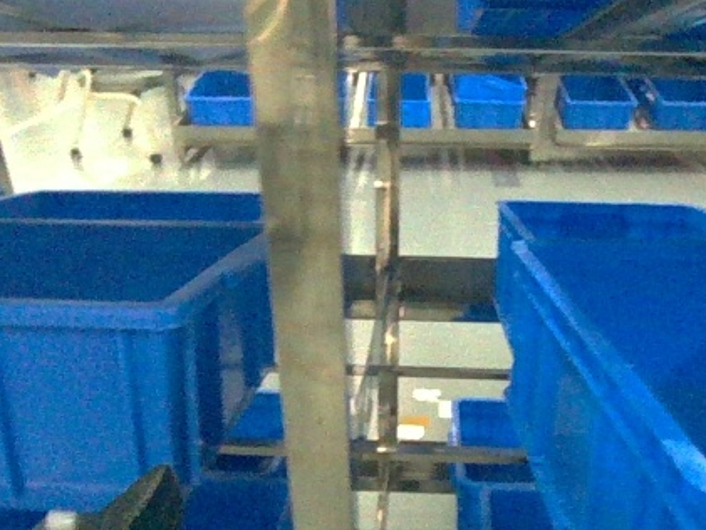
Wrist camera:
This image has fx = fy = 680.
The lateral correction needed for the crate seen at x=621, y=430 is to the right.
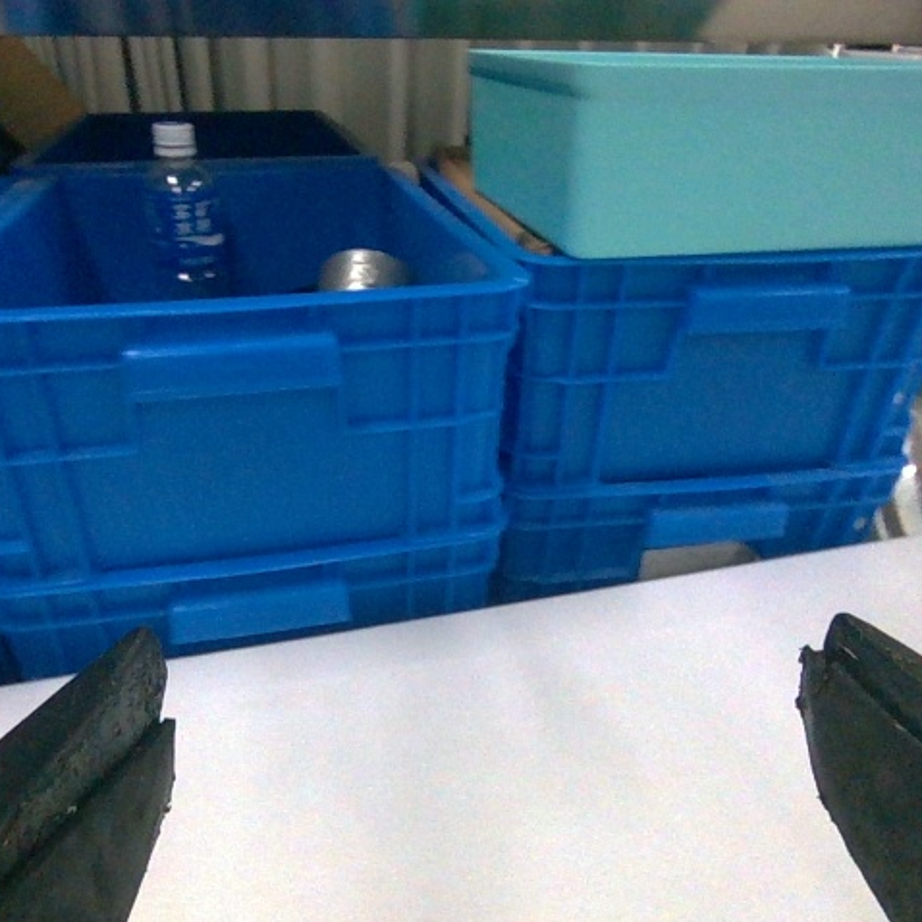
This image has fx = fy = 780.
The lateral correction needed for the crate seen at x=623, y=155 is to the right.
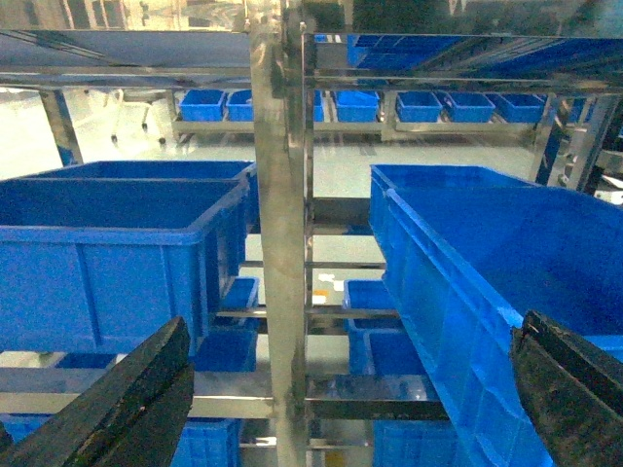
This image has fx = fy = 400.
The lateral correction needed for the crate seen at x=477, y=291 is to the right.
